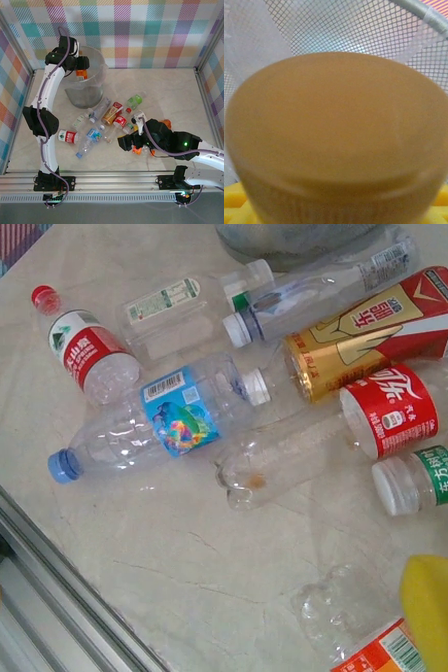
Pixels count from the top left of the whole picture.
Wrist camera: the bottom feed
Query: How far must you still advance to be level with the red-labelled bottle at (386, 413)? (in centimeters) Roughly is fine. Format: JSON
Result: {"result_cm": 19}
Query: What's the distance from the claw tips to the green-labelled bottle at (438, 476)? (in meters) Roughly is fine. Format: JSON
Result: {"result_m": 0.24}
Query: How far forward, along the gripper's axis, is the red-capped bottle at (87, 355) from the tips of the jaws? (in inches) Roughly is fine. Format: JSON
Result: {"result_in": 13}
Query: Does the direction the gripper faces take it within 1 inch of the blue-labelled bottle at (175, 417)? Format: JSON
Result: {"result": false}
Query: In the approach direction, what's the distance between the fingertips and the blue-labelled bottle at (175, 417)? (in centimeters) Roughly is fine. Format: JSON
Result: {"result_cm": 23}
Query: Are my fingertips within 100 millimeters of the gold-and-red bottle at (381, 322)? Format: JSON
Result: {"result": false}
